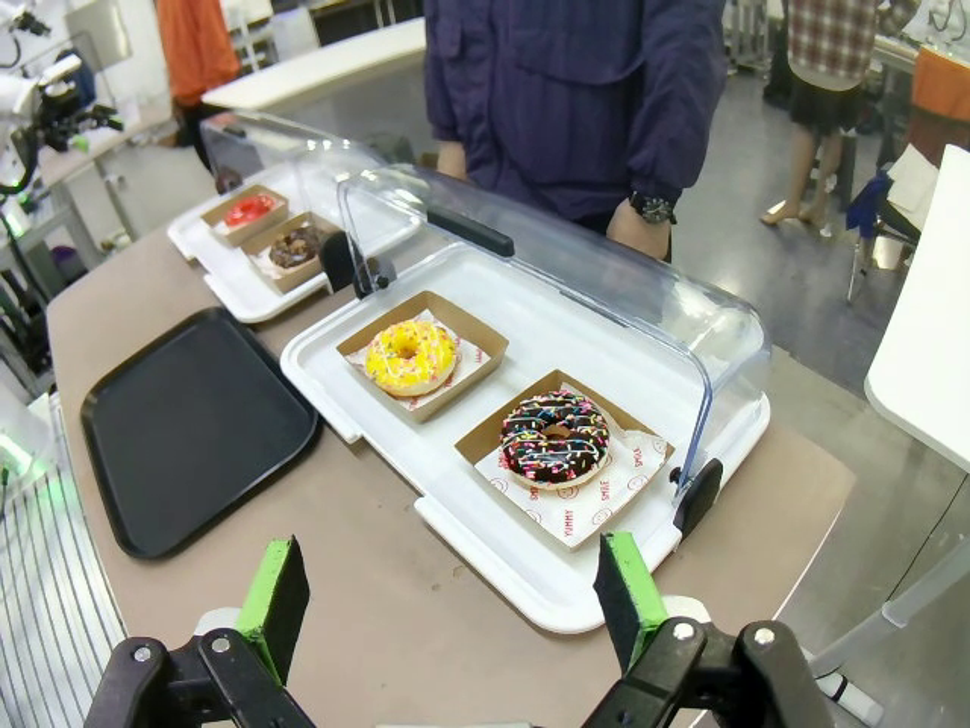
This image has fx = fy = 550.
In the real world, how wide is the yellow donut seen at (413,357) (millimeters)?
Best guess: 92 millimeters.
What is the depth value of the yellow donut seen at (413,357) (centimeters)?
The yellow donut seen at (413,357) sits about 55.8 centimeters away.
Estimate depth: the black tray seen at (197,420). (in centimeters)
Around 57.4 centimeters.
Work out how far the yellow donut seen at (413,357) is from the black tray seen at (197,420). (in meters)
About 0.269 meters.
